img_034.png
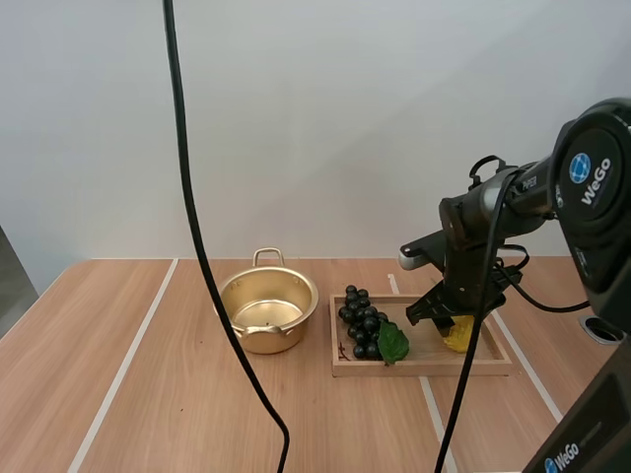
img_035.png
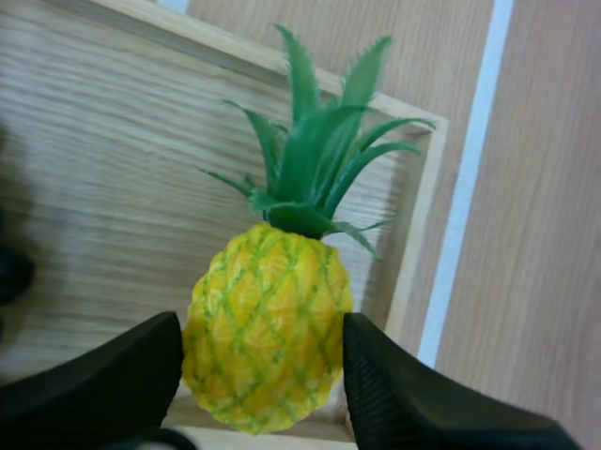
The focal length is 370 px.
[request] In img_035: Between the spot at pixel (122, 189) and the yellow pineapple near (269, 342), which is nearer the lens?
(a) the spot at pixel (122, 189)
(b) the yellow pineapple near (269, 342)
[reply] (b) the yellow pineapple near (269, 342)
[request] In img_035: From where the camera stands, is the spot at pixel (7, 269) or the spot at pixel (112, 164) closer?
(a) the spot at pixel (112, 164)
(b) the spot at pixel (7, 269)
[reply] (b) the spot at pixel (7, 269)
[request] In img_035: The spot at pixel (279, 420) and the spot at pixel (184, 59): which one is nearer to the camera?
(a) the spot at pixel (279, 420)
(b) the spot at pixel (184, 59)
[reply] (a) the spot at pixel (279, 420)
